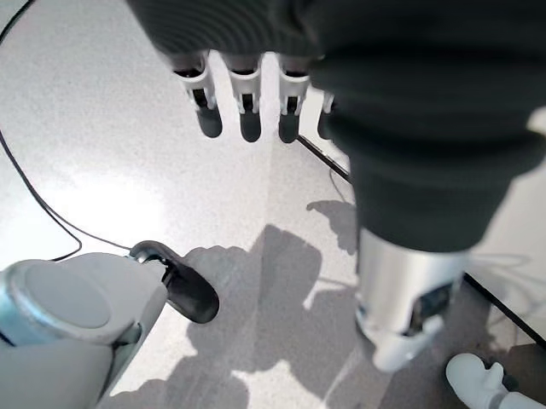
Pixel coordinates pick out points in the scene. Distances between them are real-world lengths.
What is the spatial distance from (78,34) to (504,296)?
0.990 meters

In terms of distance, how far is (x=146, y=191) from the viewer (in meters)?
0.497

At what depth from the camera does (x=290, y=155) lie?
1.842 feet

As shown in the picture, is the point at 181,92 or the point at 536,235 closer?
the point at 536,235

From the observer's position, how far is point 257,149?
552 millimetres

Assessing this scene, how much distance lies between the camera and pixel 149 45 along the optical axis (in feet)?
1.788

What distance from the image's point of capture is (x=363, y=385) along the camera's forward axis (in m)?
0.503

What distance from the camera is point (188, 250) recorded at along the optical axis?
49.3 cm

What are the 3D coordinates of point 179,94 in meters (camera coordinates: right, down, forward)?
(-0.183, -0.268, 0.542)

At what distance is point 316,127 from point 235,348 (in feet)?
1.433

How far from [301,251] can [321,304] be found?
111 mm

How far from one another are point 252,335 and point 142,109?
0.490m

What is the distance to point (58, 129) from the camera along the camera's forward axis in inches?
19.10

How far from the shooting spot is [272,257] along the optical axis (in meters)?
0.519

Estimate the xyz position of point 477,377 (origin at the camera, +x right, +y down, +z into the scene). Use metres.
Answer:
(0.412, 0.302, 0.513)

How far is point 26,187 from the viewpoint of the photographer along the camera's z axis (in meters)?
0.458

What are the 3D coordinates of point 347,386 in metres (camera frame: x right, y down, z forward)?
(0.152, 0.310, 0.499)

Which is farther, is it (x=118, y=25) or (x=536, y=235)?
(x=118, y=25)

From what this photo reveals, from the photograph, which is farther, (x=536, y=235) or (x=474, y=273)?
(x=474, y=273)

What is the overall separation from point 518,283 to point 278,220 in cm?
44.4

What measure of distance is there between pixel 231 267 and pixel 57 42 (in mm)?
553
